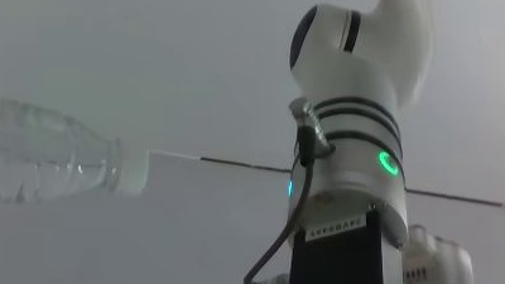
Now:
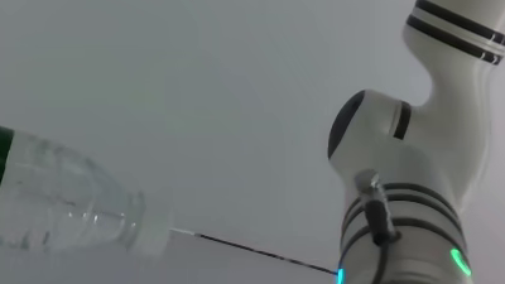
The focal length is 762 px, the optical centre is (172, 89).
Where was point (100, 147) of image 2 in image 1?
[92, 84]
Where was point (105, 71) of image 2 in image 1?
[88, 12]
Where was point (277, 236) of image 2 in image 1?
[269, 149]
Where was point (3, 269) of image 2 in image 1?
[14, 208]
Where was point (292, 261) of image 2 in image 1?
[286, 171]
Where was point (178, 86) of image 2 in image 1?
[160, 19]
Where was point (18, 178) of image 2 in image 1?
[4, 142]
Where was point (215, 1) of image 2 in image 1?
out of view
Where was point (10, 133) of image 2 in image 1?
out of view
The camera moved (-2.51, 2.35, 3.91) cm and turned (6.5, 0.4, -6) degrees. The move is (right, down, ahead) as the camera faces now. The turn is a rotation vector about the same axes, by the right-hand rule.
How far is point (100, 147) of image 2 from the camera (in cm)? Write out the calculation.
Same point in image 1: (92, 84)
Lens distortion: small
Without the rotation = (92, 84) rotated by (-6.5, -0.4, 6) degrees = (83, 162)
Parallax in x = 83 - 100 = -17 px
Pixels from centre = 83 - 172 = -89 px
Depth = (focal length × move right - pixels from centre × move ahead) / parallax = (762 × (-2.51) - (-89) × 3.91) / (-17) = (-1912.62 - (-347.99)) / (-17) = -1564.63 / (-17) = 92.0 cm
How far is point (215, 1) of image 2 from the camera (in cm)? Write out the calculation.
Same point in image 1: out of view, so can't triangulate
Estimated depth ≈ 85.9 cm
